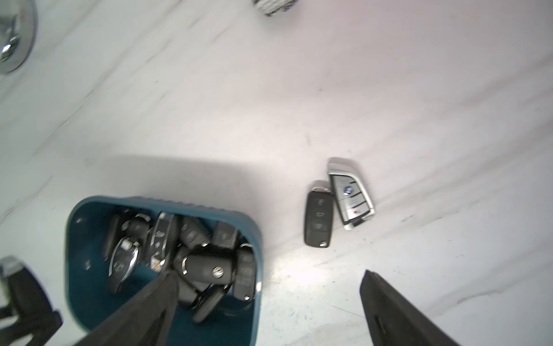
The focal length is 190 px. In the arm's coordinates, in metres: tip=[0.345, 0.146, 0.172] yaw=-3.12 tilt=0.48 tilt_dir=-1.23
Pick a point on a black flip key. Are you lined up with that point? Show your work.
Black flip key: pixel (319, 208)
Where the gripper would land: (291, 213)
Error right in the picture ~ 0.035 m
Error up in the picture ~ 0.010 m
Picture right, in the arm's axes = (cos(yaw), sin(yaw)) = (cos(-3.12), sin(-3.12)) = (-1.000, -0.022)
Picture up, in the arm's axes = (-sin(yaw), cos(yaw)) = (0.022, -1.000)
Move = error right * picture right + error up * picture up = 0.035 * (-1.000, -0.022) + 0.010 * (0.022, -1.000) = (-0.035, -0.011) m
New position = tip + move = (0.345, 0.146) + (-0.035, -0.011) = (0.310, 0.135) m
Length of the move = sqrt((-0.035)**2 + (-0.011)**2) = 0.037 m
Lined up (within 0.02 m)? 0.037 >= 0.02, so no
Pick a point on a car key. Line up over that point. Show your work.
Car key: pixel (356, 207)
Where the gripper would land: (291, 213)
Error right in the picture ~ 0.076 m
Error up in the picture ~ 0.012 m
Picture right, in the arm's axes = (cos(yaw), sin(yaw)) = (cos(-3.12), sin(-3.12)) = (-1.000, -0.022)
Picture up, in the arm's axes = (-sin(yaw), cos(yaw)) = (0.022, -1.000)
Move = error right * picture right + error up * picture up = 0.076 * (-1.000, -0.022) + 0.012 * (0.022, -1.000) = (-0.076, -0.014) m
New position = tip + move = (0.345, 0.146) + (-0.076, -0.014) = (0.269, 0.132) m
Length of the move = sqrt((-0.076)**2 + (-0.014)**2) = 0.077 m
Lined up to begin with (within 0.02 m)? 0.077 >= 0.02, so no
